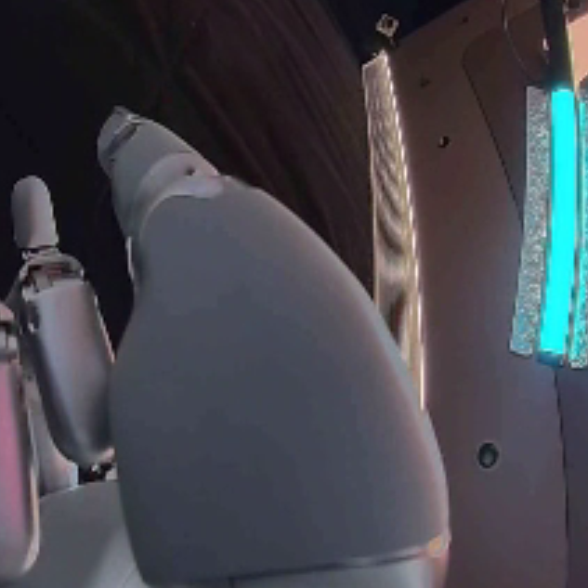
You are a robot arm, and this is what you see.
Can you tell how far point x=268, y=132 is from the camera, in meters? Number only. 1.329
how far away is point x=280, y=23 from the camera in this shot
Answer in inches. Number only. 68.9
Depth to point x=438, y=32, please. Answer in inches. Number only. 124.8
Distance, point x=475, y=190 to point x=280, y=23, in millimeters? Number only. 1350
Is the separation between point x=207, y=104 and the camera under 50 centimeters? no
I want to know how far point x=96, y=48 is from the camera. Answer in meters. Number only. 0.654
